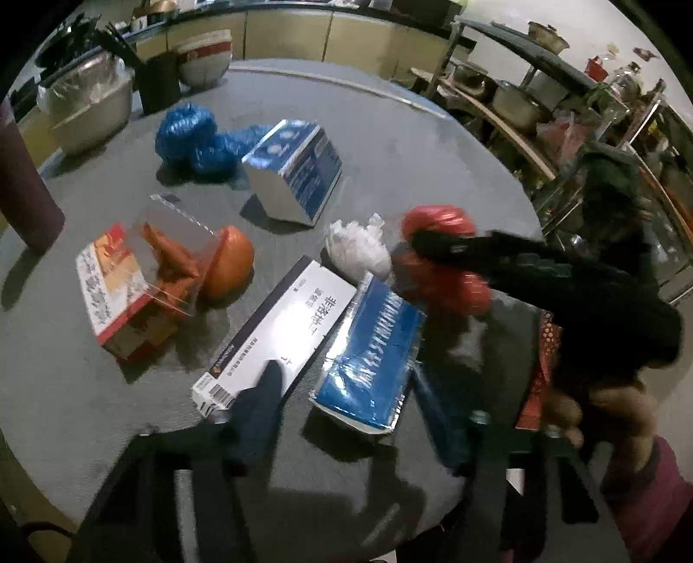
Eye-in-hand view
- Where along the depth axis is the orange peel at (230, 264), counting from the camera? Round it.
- 16 cm
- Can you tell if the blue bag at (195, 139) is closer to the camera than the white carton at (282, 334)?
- no
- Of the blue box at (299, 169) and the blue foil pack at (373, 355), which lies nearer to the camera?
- the blue foil pack
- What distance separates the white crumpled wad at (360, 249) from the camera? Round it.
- 17 cm
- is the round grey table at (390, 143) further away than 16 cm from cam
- yes
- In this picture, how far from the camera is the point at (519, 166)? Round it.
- 69 cm
